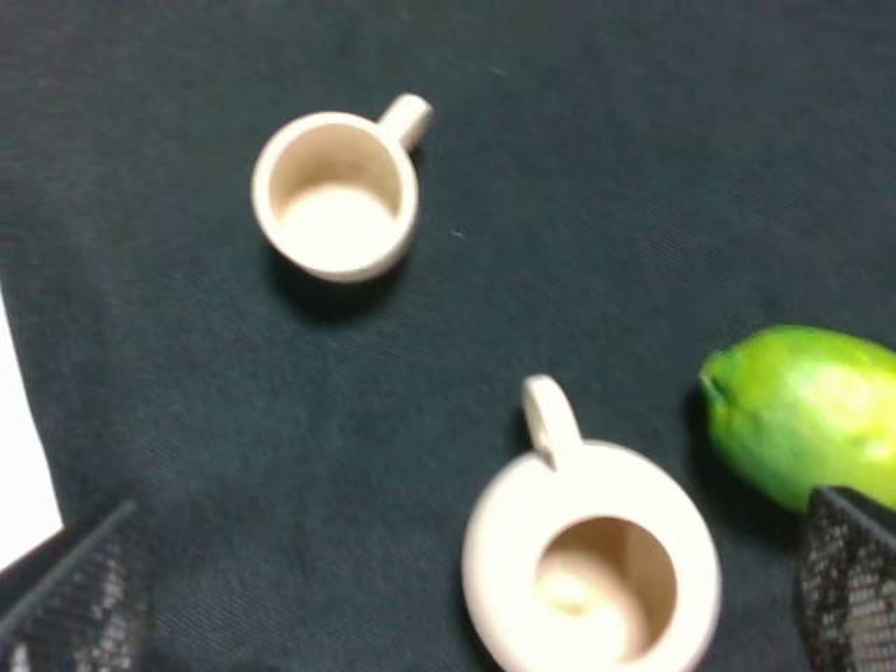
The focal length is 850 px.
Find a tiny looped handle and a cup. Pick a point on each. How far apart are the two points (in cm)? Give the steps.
Tiny looped handle: at (552, 423), depth ~ 28.4 cm
Cup: at (333, 178), depth ~ 32.3 cm
Offset in the image plane ~ 11.8 cm
Depth offset = 32.3 - 28.4 = 3.9 cm
Straight-line distance = sqrt(offset in the image plane**2 + depth offset**2) = sqrt(11.8**2 + 3.9**2) = 12.4 cm
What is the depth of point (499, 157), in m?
0.335
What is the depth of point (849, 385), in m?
0.281
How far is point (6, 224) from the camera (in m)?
0.330
